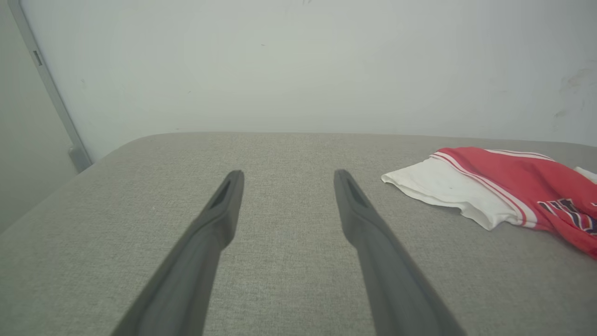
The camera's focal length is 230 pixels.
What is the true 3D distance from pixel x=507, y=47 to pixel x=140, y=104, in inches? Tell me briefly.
approx 38in
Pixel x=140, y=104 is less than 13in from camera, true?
No.
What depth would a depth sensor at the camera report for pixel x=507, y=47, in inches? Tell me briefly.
Close to 21in.
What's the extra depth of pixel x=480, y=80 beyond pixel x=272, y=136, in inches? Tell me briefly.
That's about 4in.
